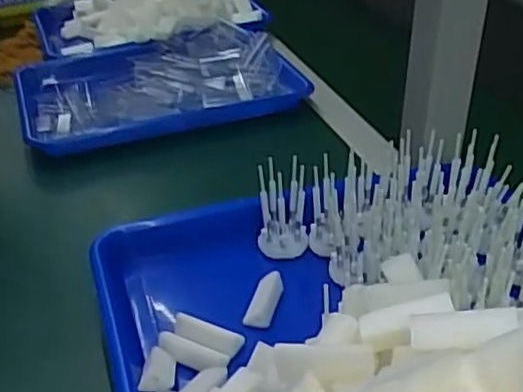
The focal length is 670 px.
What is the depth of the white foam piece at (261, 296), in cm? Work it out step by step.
Edge pixels: (277, 270), (254, 328)
Real size ≈ 4.3 cm
Size in the image = √((277 − 254)² + (328 − 270)²) = 62 px
Distance = focal length × real size ÷ size in the image = 670 × 4.3 ÷ 62 = 46.5 cm
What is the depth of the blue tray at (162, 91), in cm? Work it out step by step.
Edge pixels: (19, 117), (290, 63)
Real size ≈ 34.2 cm
Size in the image = √((290 − 19)² + (117 − 63)²) = 276 px
Distance = focal length × real size ÷ size in the image = 670 × 34.2 ÷ 276 = 83.0 cm
